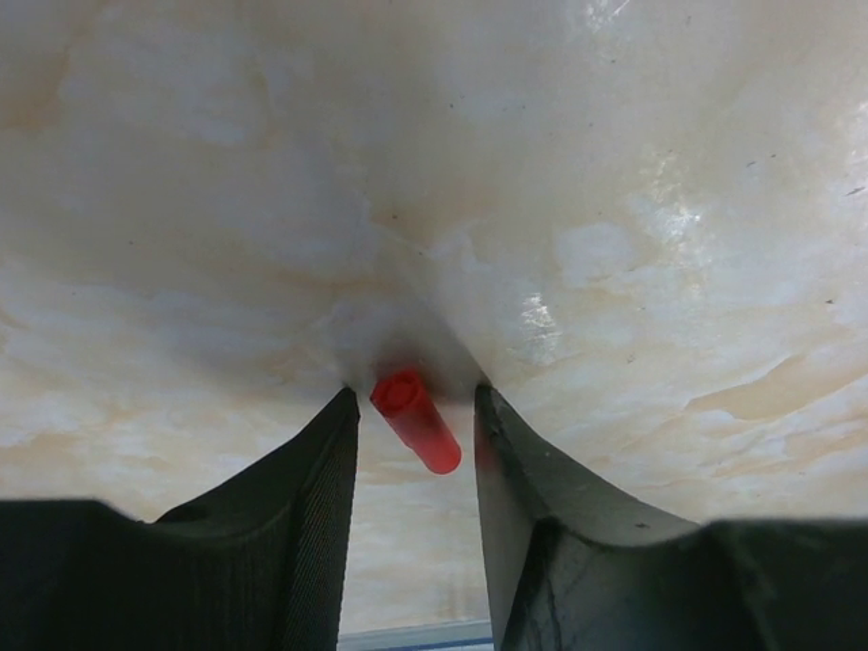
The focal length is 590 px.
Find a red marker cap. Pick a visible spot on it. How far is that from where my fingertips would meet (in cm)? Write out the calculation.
Where the fingertips would meet: at (416, 402), depth ≈ 14.9 cm
Red marker cap: at (400, 399), depth ≈ 13.7 cm
Forward = object depth - fingertip depth = 13.7 - 14.9 = -1.2 cm
Right of the fingertips ≈ -0.4 cm
Down from the fingertips ≈ -0.2 cm
Straight-line distance = √(forward² + right² + down²) = √((-1.2)² + (-0.4)² + (-0.2)²) = 1.3 cm
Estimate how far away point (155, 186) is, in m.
0.093
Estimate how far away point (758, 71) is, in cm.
7.8
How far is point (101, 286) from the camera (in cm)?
11.3
